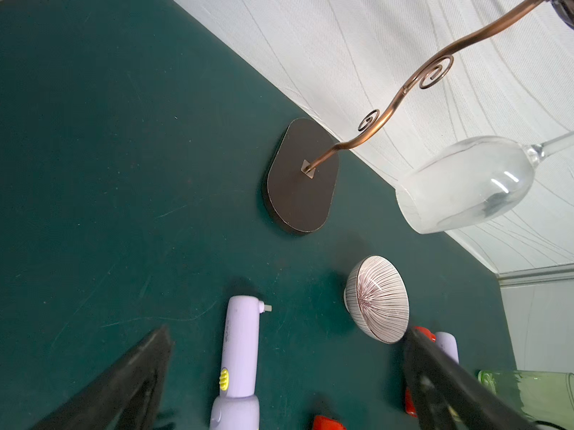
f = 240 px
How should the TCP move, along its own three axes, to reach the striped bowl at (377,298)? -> Right by 14.7 cm, down by 21.1 cm, forward by 22.4 cm.
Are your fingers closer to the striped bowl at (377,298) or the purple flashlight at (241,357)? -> The purple flashlight.
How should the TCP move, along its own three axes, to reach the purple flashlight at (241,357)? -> Left by 4.6 cm, down by 14.4 cm, forward by 8.9 cm.
